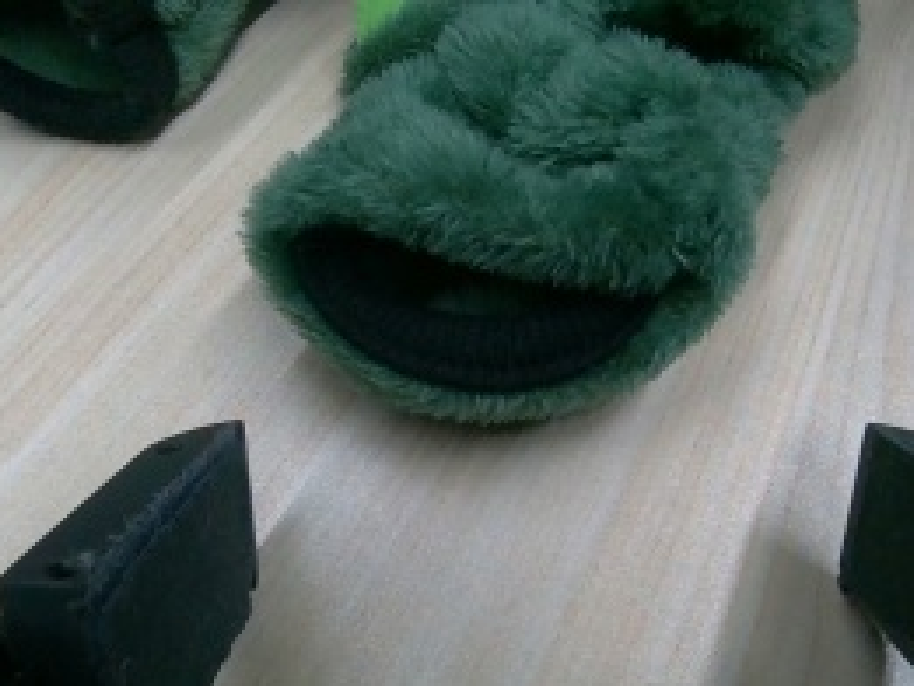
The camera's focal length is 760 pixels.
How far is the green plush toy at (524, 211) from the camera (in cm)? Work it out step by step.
Real size ≈ 6.6 cm
Endpoints: (250, 211), (754, 211)
Apparent size = 754 - 250 = 504 px
Depth = focal length · real size / apparent size = 760 · 6.6 / 504 = 10.0 cm
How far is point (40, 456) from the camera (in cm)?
11.1
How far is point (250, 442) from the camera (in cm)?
11.3
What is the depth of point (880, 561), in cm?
8.4
